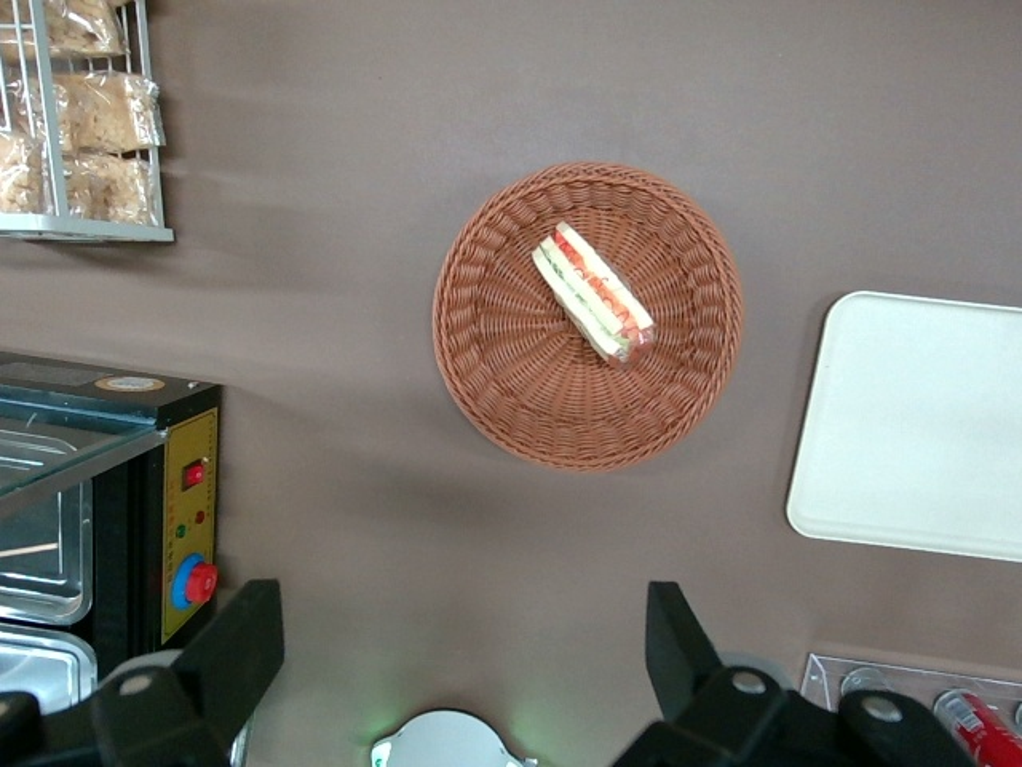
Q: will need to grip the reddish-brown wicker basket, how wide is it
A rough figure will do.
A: around 29 centimeters
